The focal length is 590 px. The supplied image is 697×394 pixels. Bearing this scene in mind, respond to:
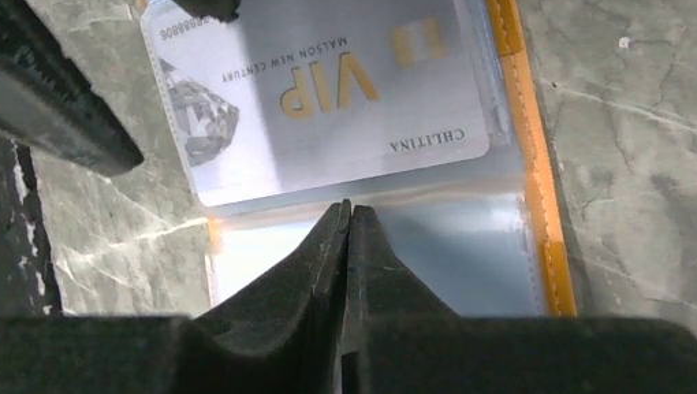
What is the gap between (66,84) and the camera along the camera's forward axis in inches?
3.67

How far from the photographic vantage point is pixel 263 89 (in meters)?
0.15

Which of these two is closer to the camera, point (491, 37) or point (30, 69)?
point (30, 69)

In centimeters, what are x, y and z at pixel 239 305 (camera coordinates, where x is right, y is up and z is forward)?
(-1.5, -1.5, 8.5)

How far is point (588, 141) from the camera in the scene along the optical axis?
0.13 metres

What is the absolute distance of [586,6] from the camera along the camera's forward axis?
119mm

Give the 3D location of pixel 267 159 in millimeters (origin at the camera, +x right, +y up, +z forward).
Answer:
(-21, 10, 154)

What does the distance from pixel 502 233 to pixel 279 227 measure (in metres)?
0.06

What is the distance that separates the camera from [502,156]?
13.1cm

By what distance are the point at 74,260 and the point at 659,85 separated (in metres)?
0.20

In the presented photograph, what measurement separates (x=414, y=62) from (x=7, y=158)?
0.18 metres

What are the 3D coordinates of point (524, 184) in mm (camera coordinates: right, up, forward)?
(40, 3, 132)

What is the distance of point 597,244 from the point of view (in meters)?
0.13

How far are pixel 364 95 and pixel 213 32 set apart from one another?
45 millimetres

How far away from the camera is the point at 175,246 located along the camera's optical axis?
7.78 inches

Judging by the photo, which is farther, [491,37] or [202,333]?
[491,37]

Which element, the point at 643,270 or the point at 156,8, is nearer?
the point at 643,270

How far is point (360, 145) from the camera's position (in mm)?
140

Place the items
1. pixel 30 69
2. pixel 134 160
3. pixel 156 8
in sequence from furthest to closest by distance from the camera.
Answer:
pixel 156 8, pixel 134 160, pixel 30 69

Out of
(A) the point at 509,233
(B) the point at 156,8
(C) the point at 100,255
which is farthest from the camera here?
(C) the point at 100,255

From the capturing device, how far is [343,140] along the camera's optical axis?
0.466 ft

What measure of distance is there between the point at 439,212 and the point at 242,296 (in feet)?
0.22

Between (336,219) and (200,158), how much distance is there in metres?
0.05
